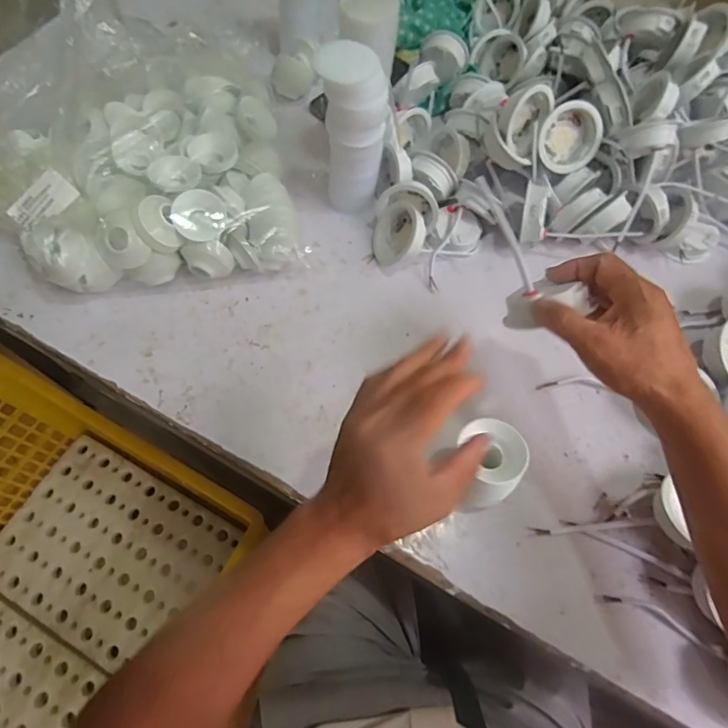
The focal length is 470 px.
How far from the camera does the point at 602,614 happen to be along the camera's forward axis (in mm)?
422

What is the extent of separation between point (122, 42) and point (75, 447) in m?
0.978

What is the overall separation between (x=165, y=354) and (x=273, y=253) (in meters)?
0.163

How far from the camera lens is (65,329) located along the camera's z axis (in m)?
0.504

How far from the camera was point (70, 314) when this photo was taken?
0.512m

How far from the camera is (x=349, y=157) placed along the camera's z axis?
0.539 meters

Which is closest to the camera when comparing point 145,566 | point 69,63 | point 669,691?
point 669,691

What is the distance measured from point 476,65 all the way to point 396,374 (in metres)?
0.601

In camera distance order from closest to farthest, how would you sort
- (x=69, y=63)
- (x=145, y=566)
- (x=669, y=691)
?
(x=669, y=691), (x=69, y=63), (x=145, y=566)

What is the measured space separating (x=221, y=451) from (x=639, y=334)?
0.371 m

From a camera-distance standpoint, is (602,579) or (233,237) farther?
(233,237)

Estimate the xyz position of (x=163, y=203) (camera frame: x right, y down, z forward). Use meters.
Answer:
(-0.210, -0.167, 0.475)

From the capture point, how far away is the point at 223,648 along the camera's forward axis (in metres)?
0.274

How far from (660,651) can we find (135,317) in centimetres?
59.6

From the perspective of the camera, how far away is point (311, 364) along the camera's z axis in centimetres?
50.5

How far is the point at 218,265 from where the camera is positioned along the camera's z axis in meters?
0.503

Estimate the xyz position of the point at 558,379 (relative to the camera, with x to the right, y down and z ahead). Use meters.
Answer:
(0.201, 0.016, 0.506)

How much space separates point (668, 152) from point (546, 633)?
1.720ft

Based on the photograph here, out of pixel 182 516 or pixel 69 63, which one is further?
pixel 182 516

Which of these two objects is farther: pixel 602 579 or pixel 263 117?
pixel 263 117

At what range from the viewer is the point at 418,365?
1.004 feet

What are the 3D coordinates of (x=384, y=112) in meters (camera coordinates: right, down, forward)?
(0.019, -0.261, 0.488)

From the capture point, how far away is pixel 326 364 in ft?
1.660
